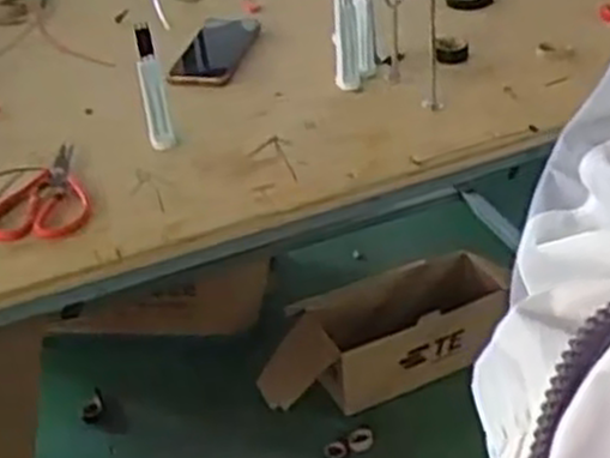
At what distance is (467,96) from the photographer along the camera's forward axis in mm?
1028

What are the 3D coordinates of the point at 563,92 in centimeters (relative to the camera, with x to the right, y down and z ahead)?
(28.4, -14.9, 102.7)

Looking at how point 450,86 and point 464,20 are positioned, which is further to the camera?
point 464,20

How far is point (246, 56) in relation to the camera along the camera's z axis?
112.3cm

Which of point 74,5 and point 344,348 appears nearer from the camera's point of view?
point 74,5

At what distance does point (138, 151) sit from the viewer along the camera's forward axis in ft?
3.190

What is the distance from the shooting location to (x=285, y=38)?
46.43 inches

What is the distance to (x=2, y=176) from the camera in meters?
0.960

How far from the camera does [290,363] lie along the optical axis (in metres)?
1.584

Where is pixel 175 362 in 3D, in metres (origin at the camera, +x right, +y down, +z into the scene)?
(-0.235, 0.243, 1.743)

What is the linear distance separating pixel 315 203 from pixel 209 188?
0.105 metres

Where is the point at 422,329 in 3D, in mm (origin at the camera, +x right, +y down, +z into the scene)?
(200, 170, 1617)

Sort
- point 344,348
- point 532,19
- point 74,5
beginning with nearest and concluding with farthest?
point 532,19, point 74,5, point 344,348

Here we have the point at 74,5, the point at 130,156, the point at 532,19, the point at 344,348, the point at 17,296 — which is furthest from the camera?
the point at 344,348

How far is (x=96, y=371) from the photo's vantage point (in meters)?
1.697

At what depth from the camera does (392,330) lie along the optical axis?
160.2 cm

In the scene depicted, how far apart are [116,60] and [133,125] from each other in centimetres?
20.0

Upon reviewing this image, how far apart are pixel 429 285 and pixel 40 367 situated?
0.690 meters

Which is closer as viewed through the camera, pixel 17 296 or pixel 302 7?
pixel 17 296

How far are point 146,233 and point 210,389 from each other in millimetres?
908

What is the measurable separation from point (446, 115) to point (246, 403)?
881 millimetres

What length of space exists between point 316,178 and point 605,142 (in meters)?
0.588

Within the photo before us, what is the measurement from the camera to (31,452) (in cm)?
159.3
